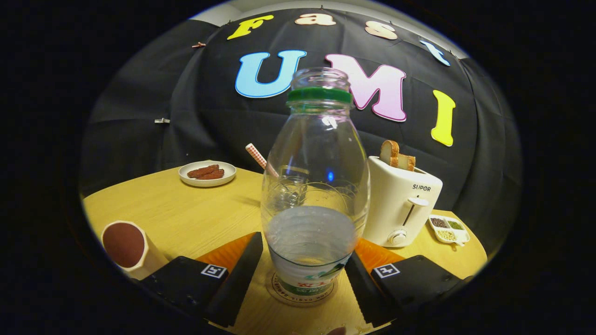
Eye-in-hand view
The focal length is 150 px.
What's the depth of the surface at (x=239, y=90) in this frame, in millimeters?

about 556 mm

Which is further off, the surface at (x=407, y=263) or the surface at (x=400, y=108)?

the surface at (x=400, y=108)

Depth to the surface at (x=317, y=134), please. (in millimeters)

about 74 mm

